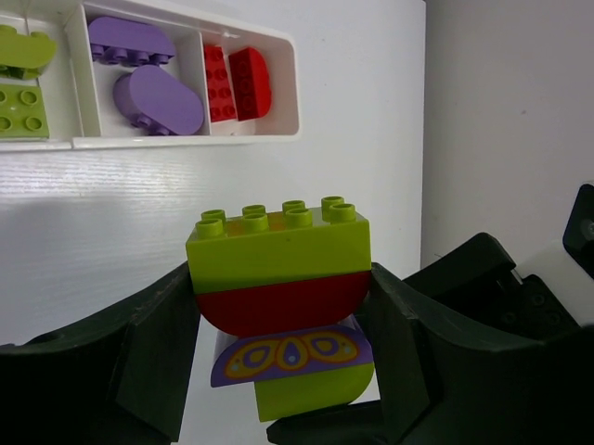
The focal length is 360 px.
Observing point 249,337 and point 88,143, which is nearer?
point 249,337

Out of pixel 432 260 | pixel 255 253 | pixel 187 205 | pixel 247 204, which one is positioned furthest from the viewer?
pixel 432 260

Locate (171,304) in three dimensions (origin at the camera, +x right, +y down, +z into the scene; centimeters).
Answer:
(-3.8, 2.4, 10.8)

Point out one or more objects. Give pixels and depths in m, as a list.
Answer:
- white tray [187,141]: 0.265 m

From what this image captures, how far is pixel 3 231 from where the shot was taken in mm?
239

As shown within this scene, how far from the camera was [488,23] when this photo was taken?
24.82 inches

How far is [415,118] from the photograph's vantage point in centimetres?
64.4

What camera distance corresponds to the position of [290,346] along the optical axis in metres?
0.14

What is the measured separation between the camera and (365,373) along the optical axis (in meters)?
0.14

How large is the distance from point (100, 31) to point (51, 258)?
161mm

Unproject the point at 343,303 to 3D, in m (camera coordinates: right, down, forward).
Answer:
(0.016, 0.030, 0.135)

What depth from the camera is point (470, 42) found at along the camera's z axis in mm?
652

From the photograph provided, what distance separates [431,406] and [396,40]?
62.2cm

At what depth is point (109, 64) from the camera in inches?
10.69

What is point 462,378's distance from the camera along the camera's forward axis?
0.06 metres

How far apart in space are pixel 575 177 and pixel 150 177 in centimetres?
61.8

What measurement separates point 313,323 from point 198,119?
0.723 ft

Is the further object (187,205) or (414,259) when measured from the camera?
(414,259)
